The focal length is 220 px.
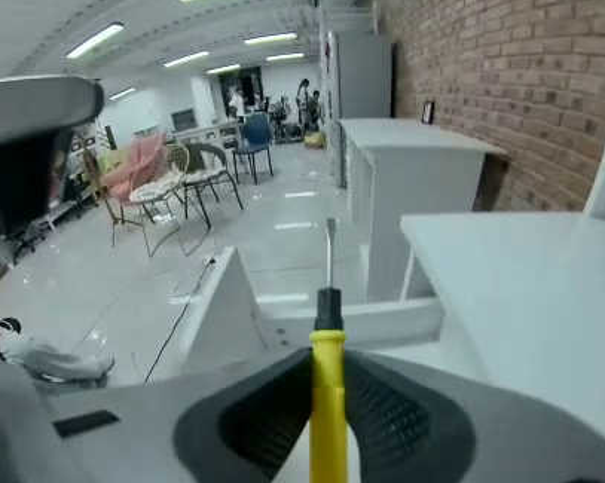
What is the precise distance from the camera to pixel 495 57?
0.59 metres

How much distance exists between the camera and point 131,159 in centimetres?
237.9

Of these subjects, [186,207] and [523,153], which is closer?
[523,153]

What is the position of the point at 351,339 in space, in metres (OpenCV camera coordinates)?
(0.075, 0.158, 0.336)

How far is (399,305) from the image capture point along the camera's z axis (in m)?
0.30

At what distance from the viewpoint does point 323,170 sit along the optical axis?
3004 mm

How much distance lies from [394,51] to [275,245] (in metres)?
2.17

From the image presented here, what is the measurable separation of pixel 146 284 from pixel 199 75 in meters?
5.51

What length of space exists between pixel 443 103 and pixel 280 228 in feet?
4.90

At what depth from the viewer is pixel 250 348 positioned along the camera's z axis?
0.30m

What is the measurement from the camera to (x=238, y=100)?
4538mm

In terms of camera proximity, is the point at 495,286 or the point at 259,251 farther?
the point at 259,251

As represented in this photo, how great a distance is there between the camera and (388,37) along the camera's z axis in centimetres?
154.4

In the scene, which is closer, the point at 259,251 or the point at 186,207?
the point at 259,251

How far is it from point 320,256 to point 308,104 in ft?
13.45

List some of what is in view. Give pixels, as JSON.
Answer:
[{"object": "screwdriver", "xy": [330, 399]}]

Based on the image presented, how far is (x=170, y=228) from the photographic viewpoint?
2127mm

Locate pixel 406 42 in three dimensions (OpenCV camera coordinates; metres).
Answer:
(0.819, -1.707, 1.406)
